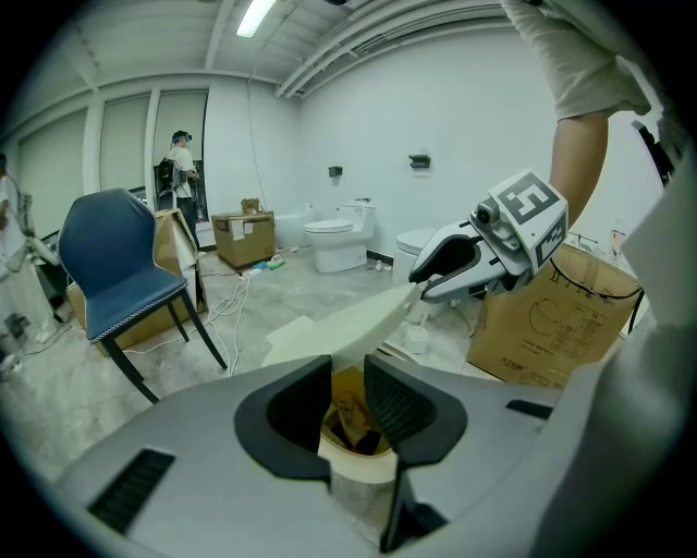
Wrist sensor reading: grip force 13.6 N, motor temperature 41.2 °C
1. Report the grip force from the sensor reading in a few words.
13.6 N
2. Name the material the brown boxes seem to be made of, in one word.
Cardboard
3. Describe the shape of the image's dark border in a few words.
Dark, rounded fisheye vignette
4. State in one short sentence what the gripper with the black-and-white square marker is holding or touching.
It appears to be gripping the tip of a pale, flat piece of material.
5. depth check: the spot at (439, 216) vs the spot at (224, 261), which is farther
The more distant is the spot at (224, 261).
6. what depth is the spot at pixel (346, 388) at
A rough figure will do.
About 48 cm.
